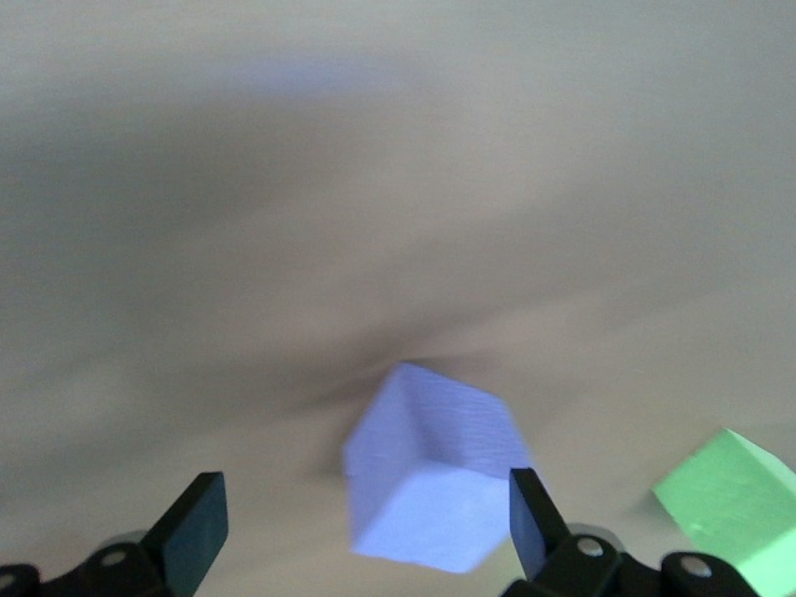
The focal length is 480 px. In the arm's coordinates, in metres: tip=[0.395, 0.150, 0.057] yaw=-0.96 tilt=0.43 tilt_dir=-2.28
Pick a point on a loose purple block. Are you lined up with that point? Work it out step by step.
Loose purple block: pixel (429, 479)
Spot straight below the gripper: (358, 361)
Gap right in the image ≈ 0.023 m
Gap up in the image ≈ -0.015 m
Image right, in the arm's axes = (cos(yaw), sin(yaw)) = (cos(-0.96), sin(-0.96)) = (0.574, -0.819)
Image up, in the arm's axes = (-sin(yaw), cos(yaw)) = (0.819, 0.574)
Move = gap right × image right + gap up × image up = 0.023 × (0.574, -0.819) + (-0.015) × (0.819, 0.574) = (0.001, -0.027) m
Goal = tip + move = (0.395, 0.150) + (0.001, -0.027) = (0.396, 0.123) m
Length of the move = √(0.001² + (-0.027)²) = 0.027 m
Lined up (within 0.02 m)? 0.027 ≥ 0.02, so no
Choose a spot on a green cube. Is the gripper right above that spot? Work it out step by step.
Green cube: pixel (735, 504)
Spot straight below the gripper: (358, 361)
Gap right in the image ≈ 0.202 m
Gap up in the image ≈ -0.100 m
Image right, in the arm's axes = (cos(yaw), sin(yaw)) = (cos(-0.96), sin(-0.96)) = (0.574, -0.819)
Image up, in the arm's axes = (-sin(yaw), cos(yaw)) = (0.819, 0.574)
Move = gap right × image right + gap up × image up = 0.202 × (0.574, -0.819) + (-0.100) × (0.819, 0.574) = (0.034, -0.223) m
Goal = tip + move = (0.395, 0.150) + (0.034, -0.223) = (0.429, -0.073) m
Length of the move = √(0.034² + (-0.223)²) = 0.226 m
Lined up (within 0.02 m)? 0.226 ≥ 0.02, so no
